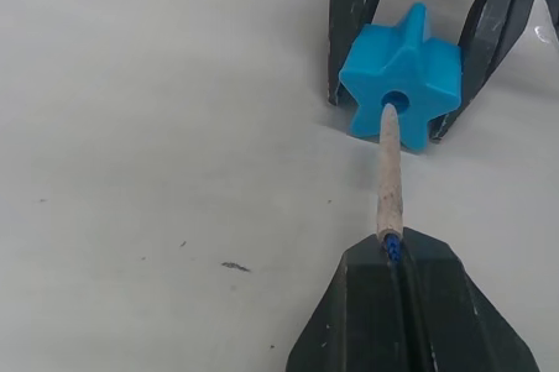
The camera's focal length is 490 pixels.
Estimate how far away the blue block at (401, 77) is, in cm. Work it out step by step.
Physical size ≈ 3.3 cm
Edge pixels: (340, 77), (460, 77)
Size in the image = 460 - 340 = 120 px
Distance from the camera = focal length * physical size / size in the image = 490 * 3.3 / 120 = 13.5 cm
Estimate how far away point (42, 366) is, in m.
0.09
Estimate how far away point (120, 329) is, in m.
0.10
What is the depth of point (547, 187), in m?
0.15
